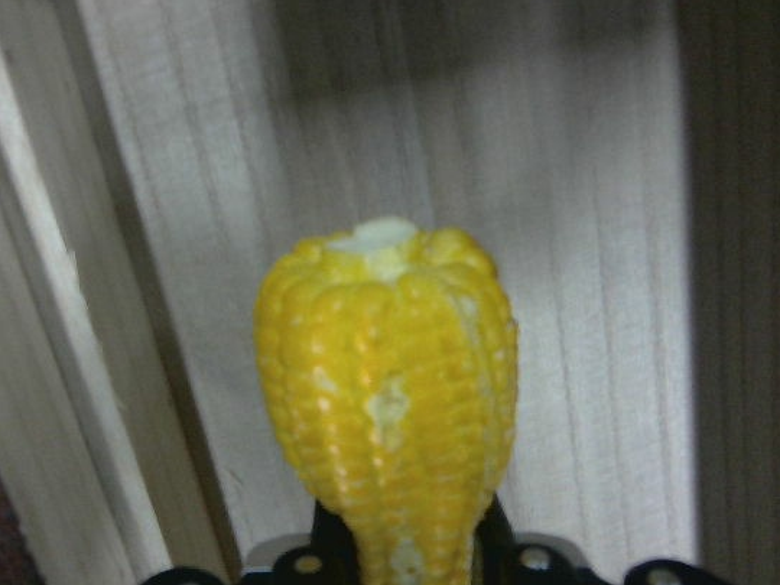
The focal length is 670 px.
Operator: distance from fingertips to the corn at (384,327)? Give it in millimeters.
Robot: 66
